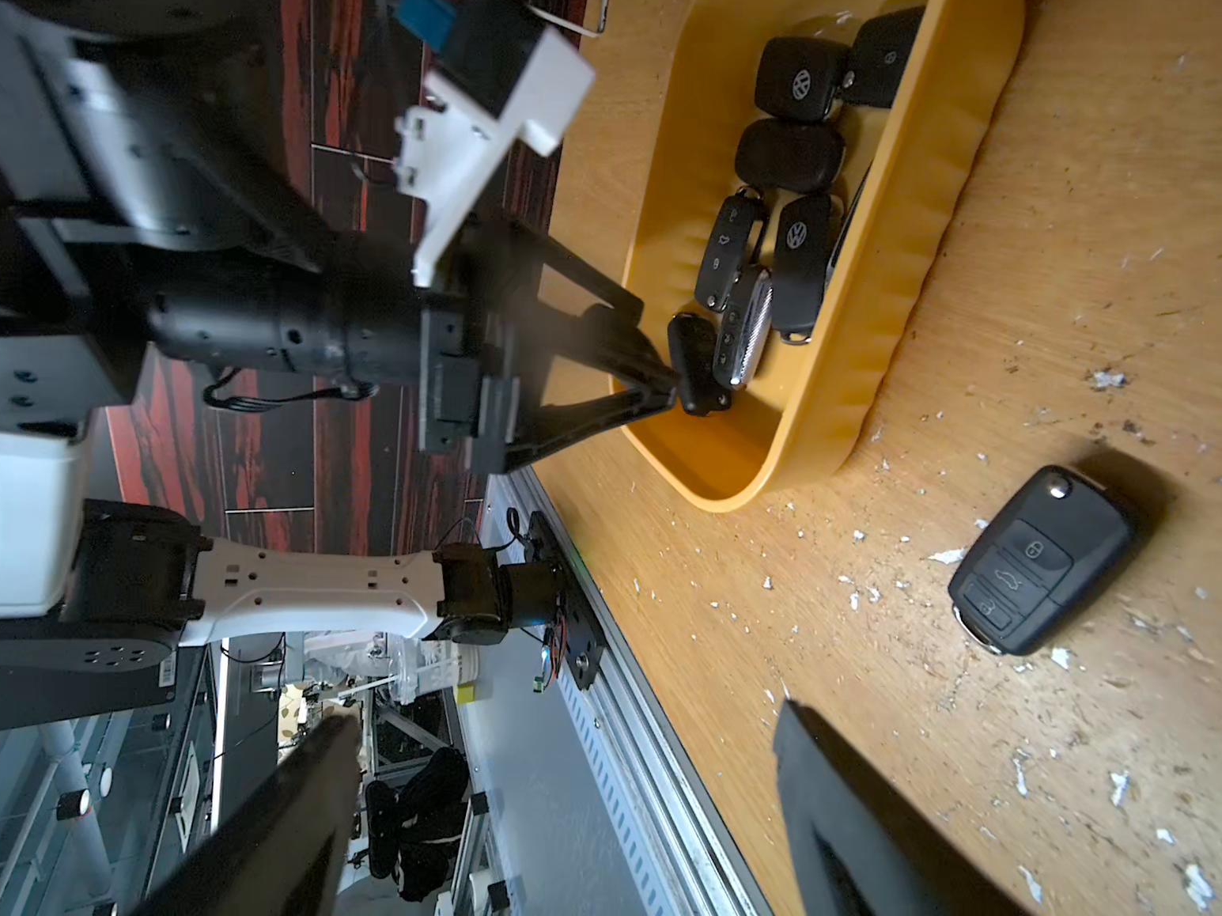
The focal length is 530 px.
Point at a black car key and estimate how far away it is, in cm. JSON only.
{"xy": [1048, 554], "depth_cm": 17.6}
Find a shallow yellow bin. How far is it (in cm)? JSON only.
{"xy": [785, 436], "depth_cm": 21.5}
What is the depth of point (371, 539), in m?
0.86
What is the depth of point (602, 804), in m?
0.49
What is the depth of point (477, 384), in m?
0.19
